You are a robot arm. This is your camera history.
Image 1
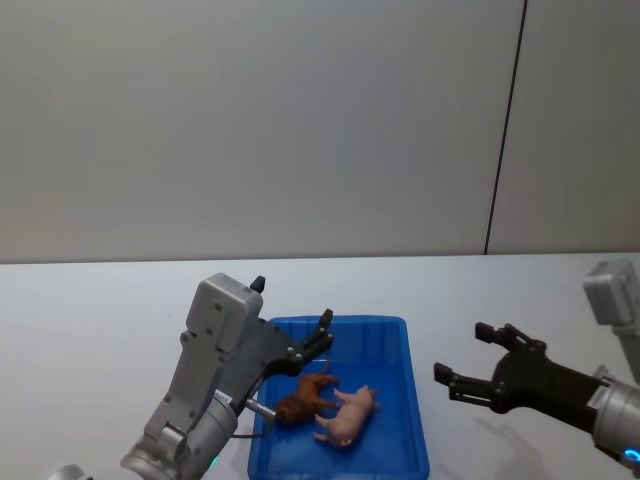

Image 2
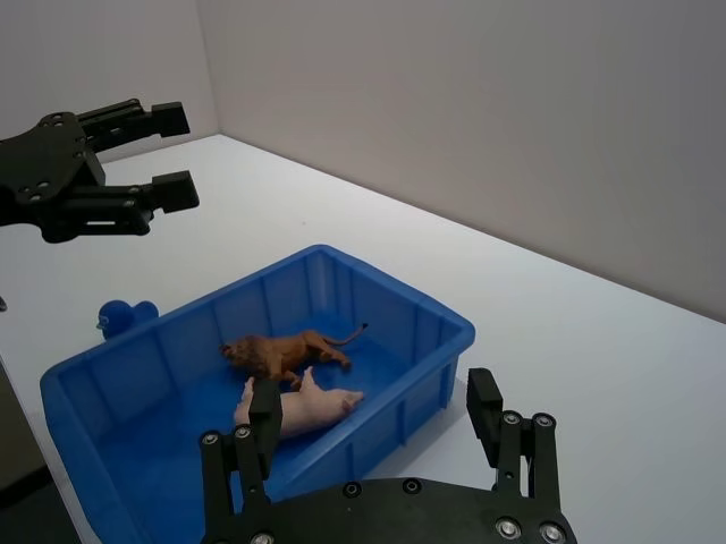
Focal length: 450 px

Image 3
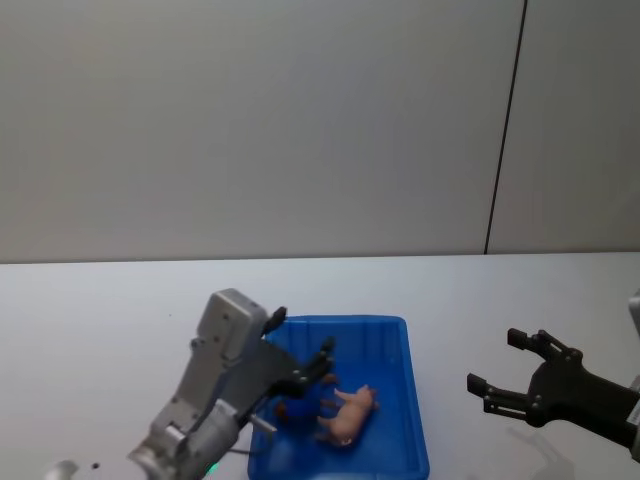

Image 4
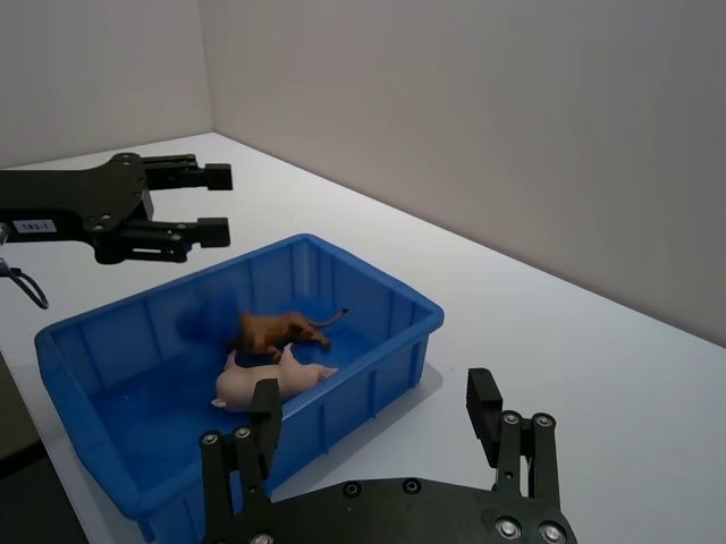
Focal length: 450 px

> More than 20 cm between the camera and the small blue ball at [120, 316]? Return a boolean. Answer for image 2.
true
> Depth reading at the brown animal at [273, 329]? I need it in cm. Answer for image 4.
about 38.5 cm
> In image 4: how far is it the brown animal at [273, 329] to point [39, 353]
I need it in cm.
about 16.6 cm
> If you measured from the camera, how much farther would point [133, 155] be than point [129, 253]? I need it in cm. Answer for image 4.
about 4.5 cm
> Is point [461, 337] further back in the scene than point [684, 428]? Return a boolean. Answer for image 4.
true
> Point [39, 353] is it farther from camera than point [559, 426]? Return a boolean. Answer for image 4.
false
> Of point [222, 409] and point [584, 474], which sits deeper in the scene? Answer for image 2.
point [222, 409]
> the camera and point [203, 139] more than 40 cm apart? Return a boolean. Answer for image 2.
true
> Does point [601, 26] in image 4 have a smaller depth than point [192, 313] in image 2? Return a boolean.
false
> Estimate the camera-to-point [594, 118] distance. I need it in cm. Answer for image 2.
about 42.9 cm
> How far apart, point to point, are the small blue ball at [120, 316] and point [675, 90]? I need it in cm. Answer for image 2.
about 51.8 cm
